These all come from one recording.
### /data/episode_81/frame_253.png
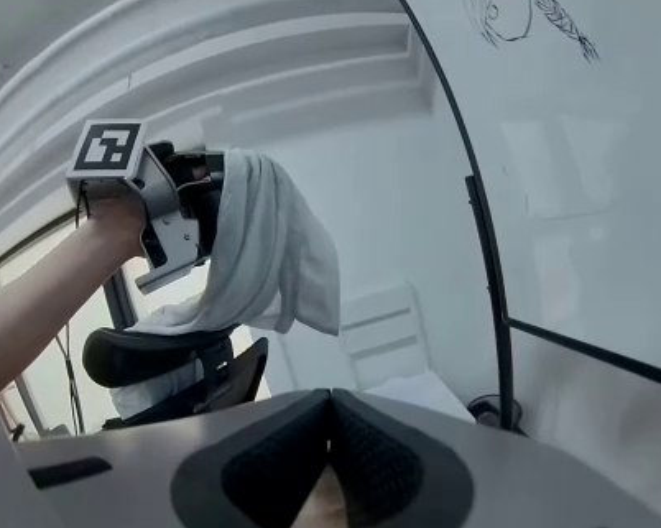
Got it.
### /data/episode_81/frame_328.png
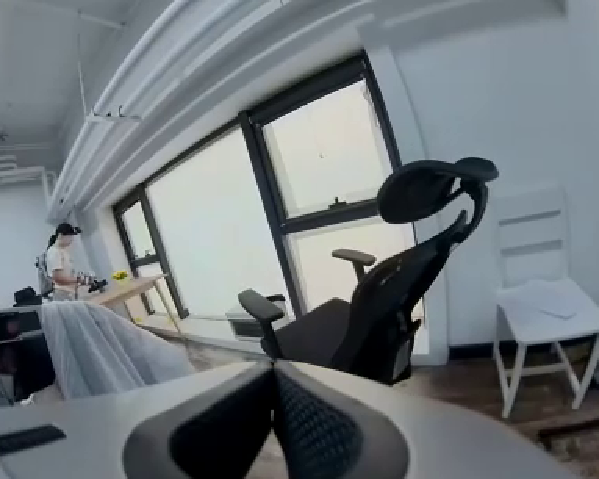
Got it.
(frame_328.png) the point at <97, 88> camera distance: 1677mm
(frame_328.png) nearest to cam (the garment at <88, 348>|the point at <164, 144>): the garment at <88, 348>
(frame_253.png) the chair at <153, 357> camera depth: 353mm
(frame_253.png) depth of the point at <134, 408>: 326mm
